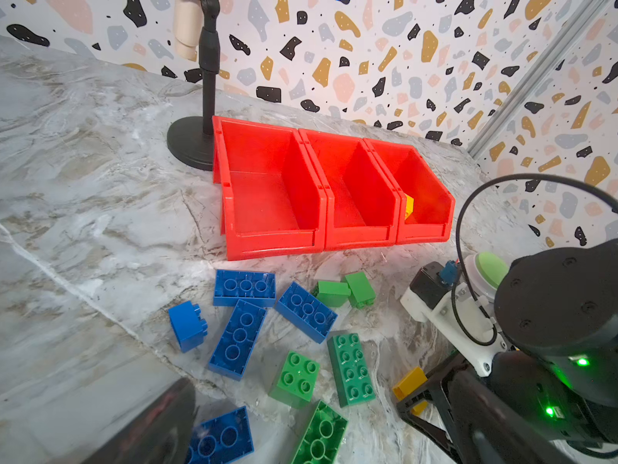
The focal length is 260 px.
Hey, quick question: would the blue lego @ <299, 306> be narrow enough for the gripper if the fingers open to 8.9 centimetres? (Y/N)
Y.

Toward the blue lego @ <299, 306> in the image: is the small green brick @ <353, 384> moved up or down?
Up.

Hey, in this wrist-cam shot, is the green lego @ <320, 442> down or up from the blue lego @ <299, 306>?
Down.

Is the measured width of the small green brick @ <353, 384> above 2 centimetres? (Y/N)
Y.

